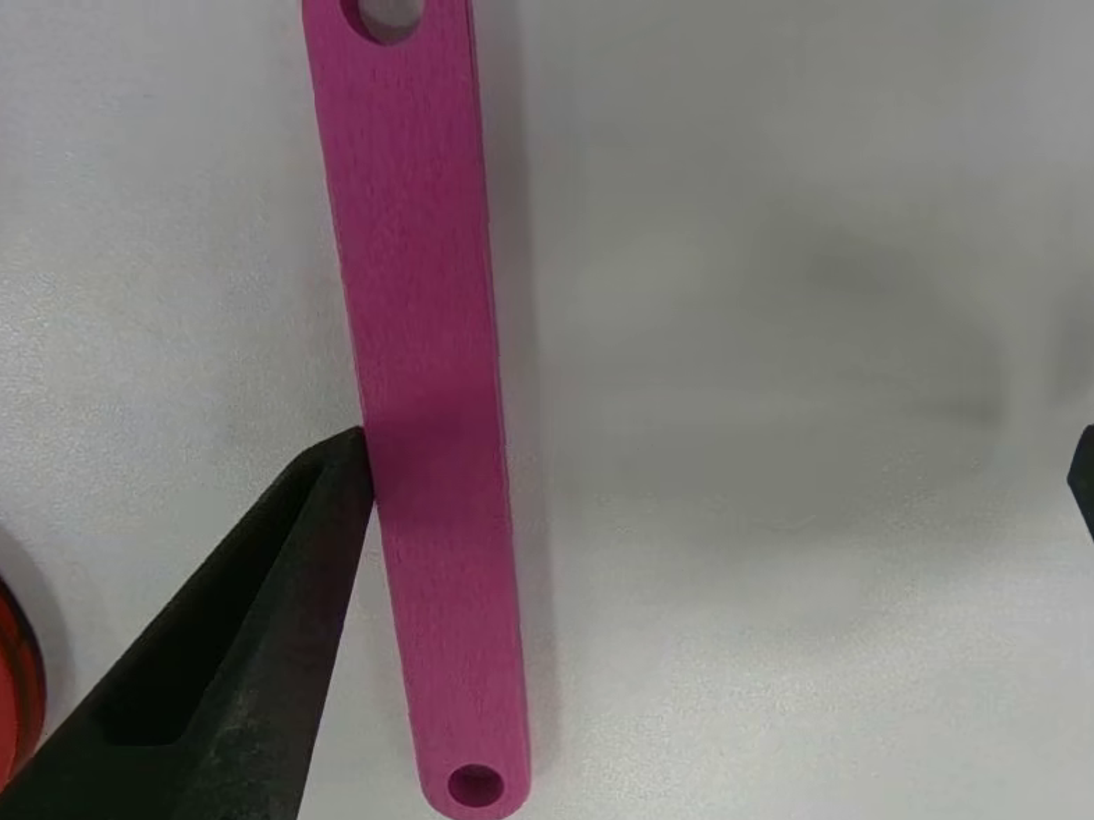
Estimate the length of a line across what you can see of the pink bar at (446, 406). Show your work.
Actual size ≈ 1.9 cm
Edges: (362, 414), (501, 401)
Apparent size = √((501 - 362)² + (414 - 401)²) = 140 px
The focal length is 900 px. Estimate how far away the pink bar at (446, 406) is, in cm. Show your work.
Distance = focal length × actual size / apparent size = 900 × 1.9 / 140 = 12.2 cm
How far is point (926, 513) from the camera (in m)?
0.138
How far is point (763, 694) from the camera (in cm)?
15.0
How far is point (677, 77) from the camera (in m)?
0.111
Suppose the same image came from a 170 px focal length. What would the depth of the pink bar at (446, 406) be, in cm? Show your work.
Distance = focal length × actual size / apparent size = 170 × 1.9 / 140 = 2.3 cm
